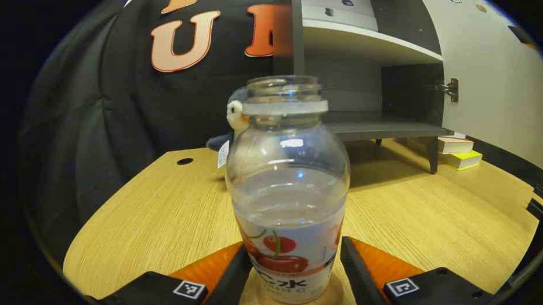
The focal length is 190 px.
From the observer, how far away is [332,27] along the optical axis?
0.22m

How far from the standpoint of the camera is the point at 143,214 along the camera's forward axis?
285mm

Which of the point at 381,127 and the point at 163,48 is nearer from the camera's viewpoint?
the point at 381,127

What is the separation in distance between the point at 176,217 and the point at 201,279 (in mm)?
243

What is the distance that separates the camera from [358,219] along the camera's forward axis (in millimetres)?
246

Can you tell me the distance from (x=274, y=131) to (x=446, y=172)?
51.6 cm

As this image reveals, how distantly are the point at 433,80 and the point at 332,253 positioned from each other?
1.542 feet

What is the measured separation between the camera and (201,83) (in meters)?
0.64

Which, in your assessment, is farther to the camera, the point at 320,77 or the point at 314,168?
the point at 320,77

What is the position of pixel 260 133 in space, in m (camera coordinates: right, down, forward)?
(-0.005, -0.010, 0.088)

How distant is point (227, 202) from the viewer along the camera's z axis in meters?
0.33

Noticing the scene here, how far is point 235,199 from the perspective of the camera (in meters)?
0.09

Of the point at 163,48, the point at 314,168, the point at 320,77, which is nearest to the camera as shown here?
the point at 314,168

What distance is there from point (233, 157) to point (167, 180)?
0.42 metres

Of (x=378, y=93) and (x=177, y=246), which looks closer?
(x=177, y=246)

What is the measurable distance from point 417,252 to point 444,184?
247mm

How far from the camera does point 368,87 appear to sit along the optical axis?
50.1cm

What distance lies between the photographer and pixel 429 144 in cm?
31.4

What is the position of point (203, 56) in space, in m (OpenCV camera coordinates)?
(-0.275, -0.416, 0.596)

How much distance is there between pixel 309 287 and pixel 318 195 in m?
0.10

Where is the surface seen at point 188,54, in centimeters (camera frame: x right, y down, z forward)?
(-34.3, -43.7, 58.7)

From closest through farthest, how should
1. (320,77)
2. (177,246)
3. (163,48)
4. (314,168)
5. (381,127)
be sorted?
1. (314,168)
2. (177,246)
3. (381,127)
4. (320,77)
5. (163,48)

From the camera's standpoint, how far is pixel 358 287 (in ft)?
0.25
